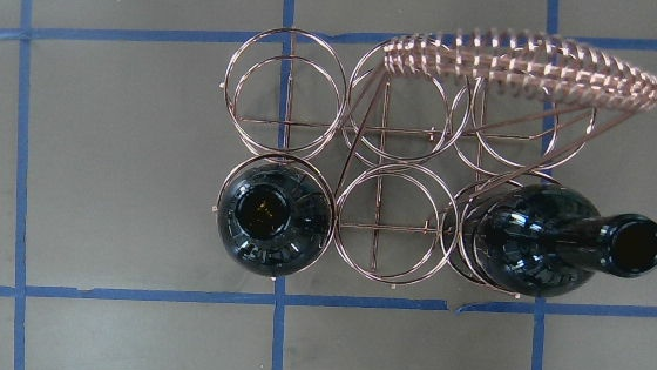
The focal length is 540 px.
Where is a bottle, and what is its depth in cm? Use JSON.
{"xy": [537, 240], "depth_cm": 31.4}
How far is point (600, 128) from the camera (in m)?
0.48
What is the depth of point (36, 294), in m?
0.51
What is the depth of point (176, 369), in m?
0.51
